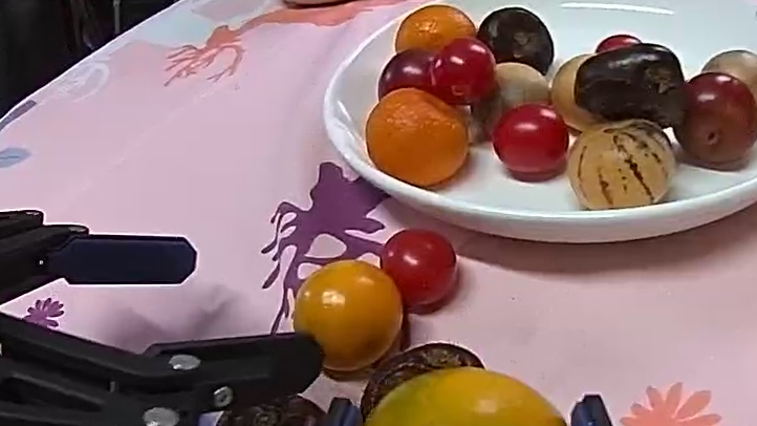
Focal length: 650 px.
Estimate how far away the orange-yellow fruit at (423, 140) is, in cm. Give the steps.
Actual span ≈ 4.5 cm
Opposite edges: (368, 118), (466, 157)
Span in the image = sqrt((466 - 368)^2 + (157 - 118)^2) = 105 px
Distance = focal length * actual span / span in the image = 650 * 4.5 / 105 = 27.9 cm
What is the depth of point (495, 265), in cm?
25.2
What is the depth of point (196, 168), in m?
0.34
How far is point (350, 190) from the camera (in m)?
0.30
